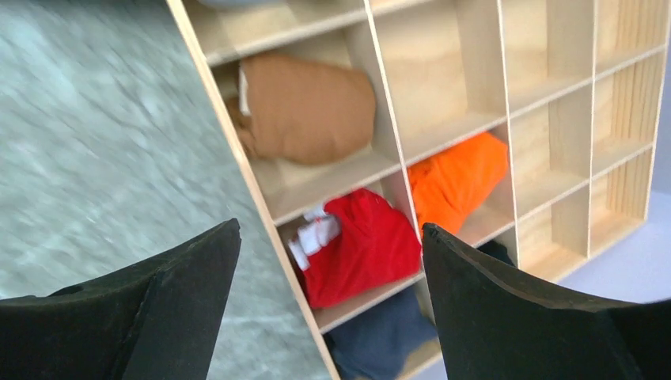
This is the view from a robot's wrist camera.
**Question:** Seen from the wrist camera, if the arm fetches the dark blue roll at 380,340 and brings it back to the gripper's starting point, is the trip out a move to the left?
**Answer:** no

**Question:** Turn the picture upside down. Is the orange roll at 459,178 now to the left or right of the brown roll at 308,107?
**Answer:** left

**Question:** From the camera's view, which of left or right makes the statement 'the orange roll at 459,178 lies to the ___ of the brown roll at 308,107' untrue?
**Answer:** left

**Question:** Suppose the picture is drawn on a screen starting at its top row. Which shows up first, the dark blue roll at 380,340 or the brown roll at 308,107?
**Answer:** the brown roll

